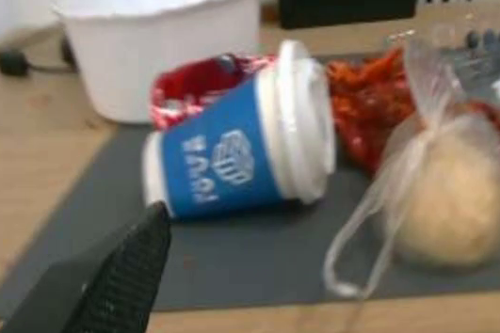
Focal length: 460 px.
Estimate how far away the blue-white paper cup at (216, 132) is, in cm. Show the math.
Real size ≈ 13.4 cm
Endpoints: (146, 142), (331, 117)
Size in pixels = √((331 - 146)² + (142 - 117)²) = 187 px
Depth = focal length × real size / size in pixels = 460 × 13.4 / 187 = 33.0 cm
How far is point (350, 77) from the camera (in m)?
0.469
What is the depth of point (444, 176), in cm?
27.2
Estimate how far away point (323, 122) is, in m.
0.334
